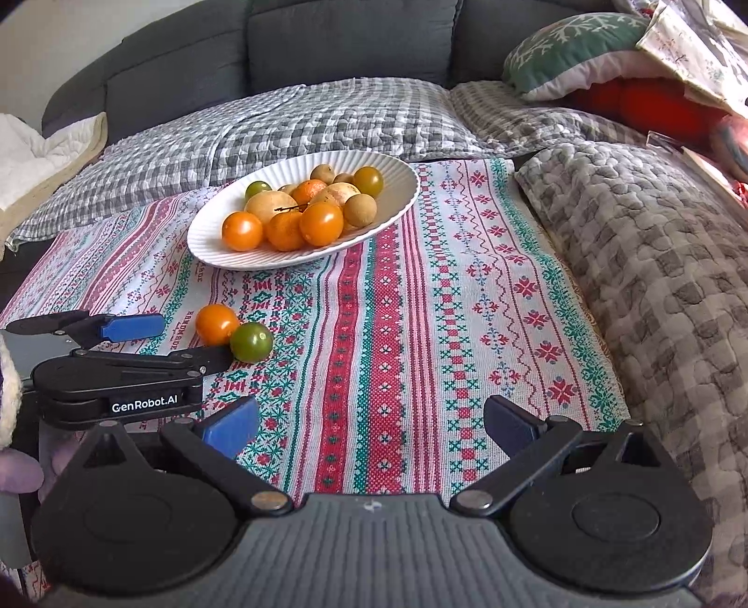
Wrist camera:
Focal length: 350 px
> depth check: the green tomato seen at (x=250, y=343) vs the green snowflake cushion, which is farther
I'd go with the green snowflake cushion.
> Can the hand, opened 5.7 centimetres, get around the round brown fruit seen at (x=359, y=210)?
yes
